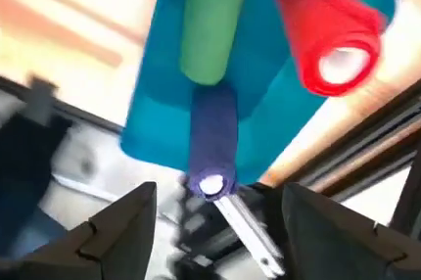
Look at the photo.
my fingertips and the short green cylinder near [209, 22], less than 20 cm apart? Yes.
